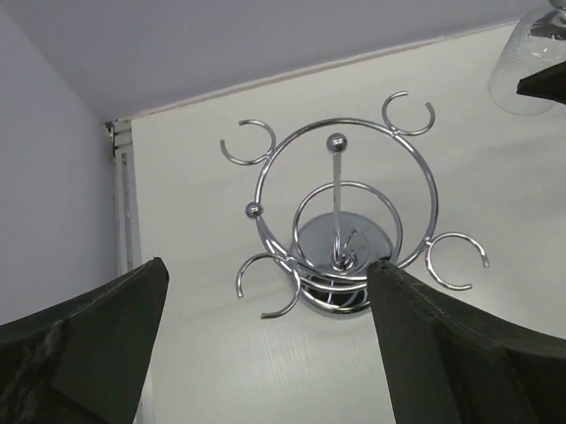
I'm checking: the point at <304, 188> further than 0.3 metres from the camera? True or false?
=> true
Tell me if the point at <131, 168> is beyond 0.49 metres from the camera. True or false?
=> true
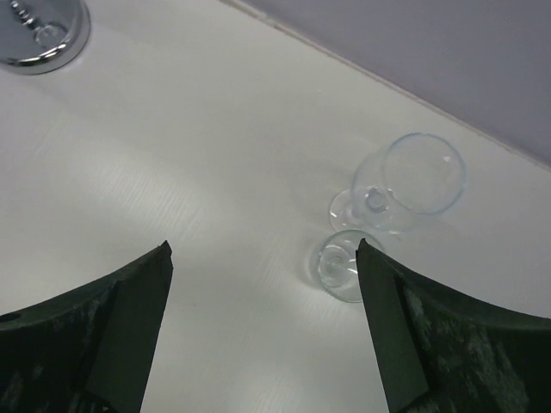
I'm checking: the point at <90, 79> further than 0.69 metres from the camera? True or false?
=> false
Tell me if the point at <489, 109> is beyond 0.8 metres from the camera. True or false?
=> false
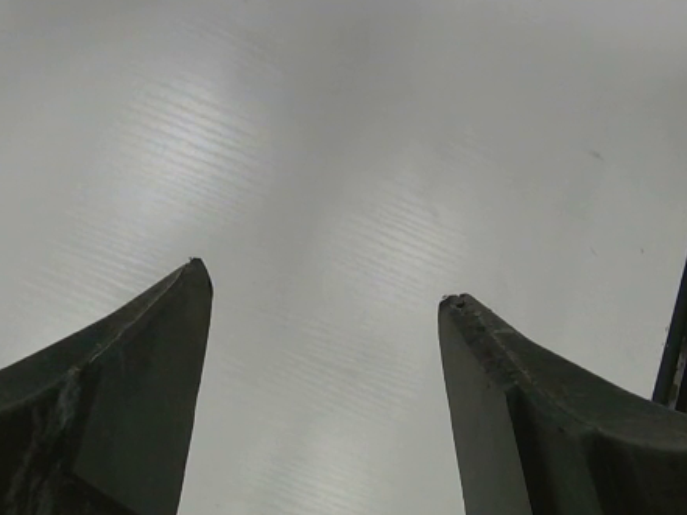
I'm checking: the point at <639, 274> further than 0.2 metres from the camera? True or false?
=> true
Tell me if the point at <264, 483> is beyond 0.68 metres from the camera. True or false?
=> false
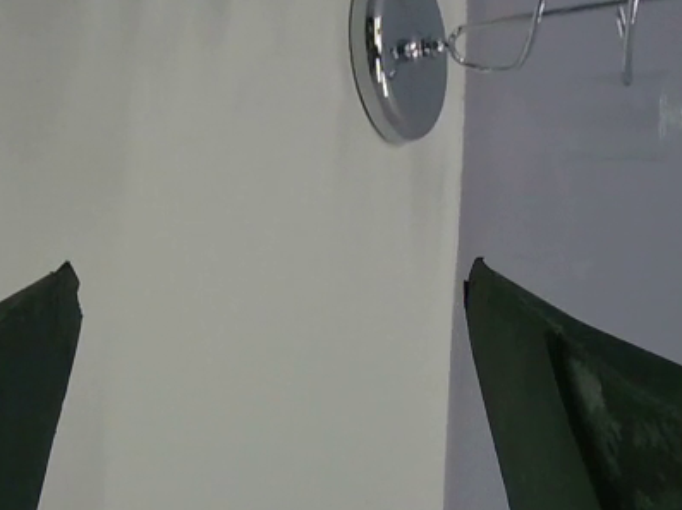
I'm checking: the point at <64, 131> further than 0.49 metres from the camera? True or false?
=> false
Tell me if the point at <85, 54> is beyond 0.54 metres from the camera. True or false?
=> false
